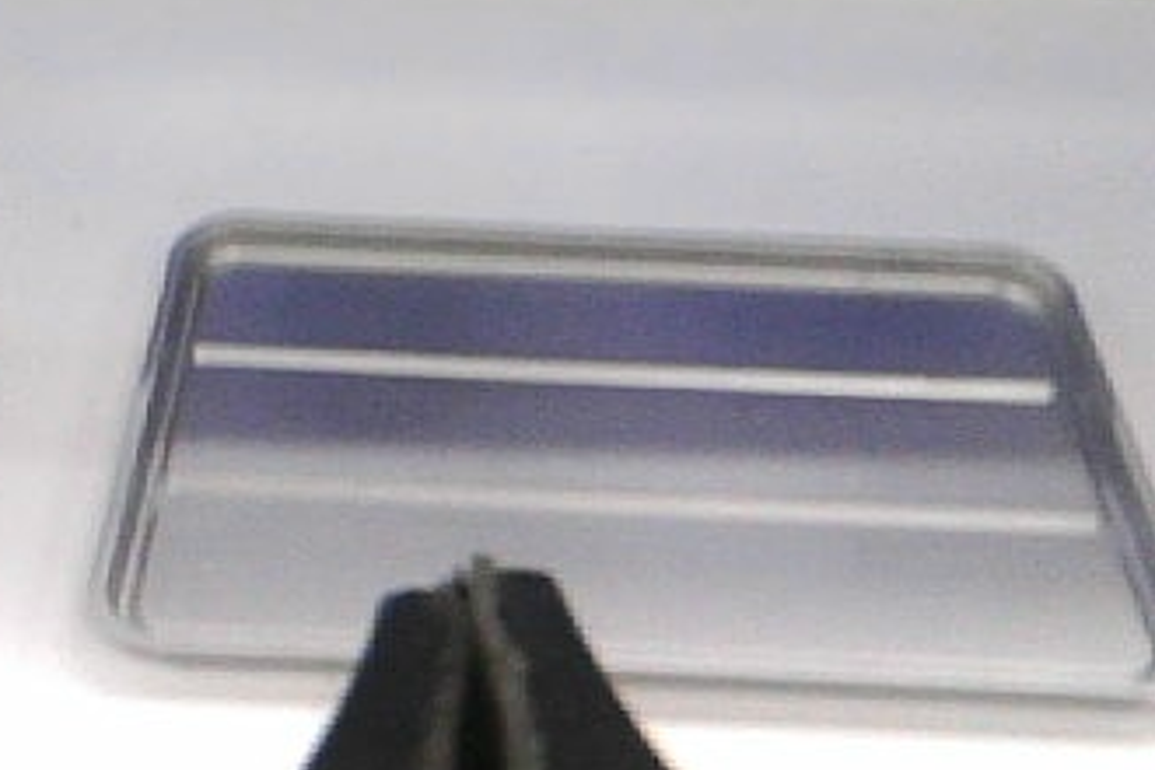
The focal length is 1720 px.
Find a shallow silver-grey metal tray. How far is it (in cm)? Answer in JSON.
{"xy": [789, 463], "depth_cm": 40.9}
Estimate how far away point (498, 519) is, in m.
0.392
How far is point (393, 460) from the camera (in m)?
0.405
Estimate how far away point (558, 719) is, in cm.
9.2
